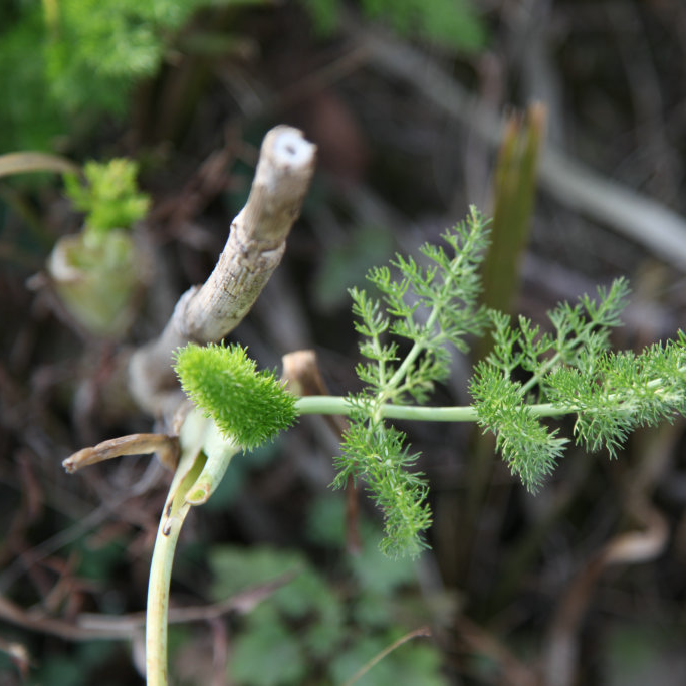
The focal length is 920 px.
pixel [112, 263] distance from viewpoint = 224 millimetres
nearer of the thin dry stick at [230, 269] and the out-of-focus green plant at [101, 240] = the thin dry stick
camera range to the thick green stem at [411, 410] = 160 millimetres
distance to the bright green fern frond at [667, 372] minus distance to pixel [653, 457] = -173 millimetres
